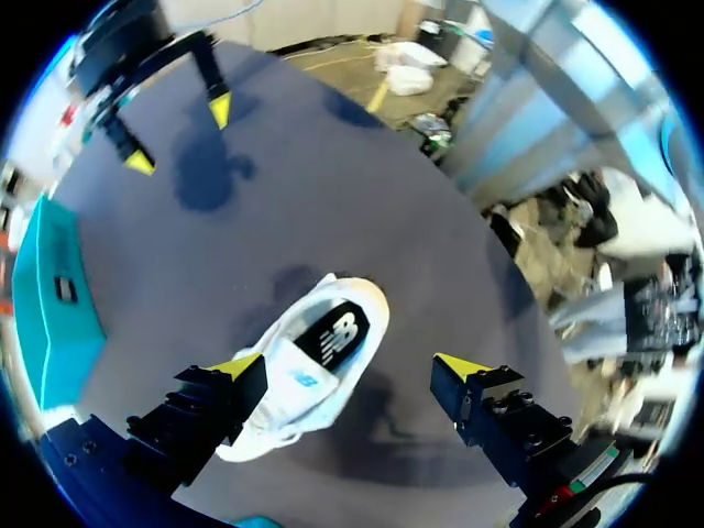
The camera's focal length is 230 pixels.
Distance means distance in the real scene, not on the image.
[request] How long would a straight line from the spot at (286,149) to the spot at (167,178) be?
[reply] 220mm
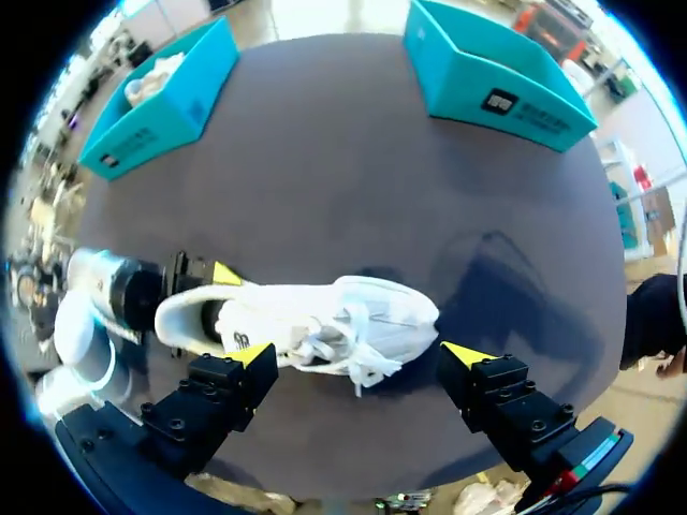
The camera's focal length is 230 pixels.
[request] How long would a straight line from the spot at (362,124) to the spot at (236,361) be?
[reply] 337mm
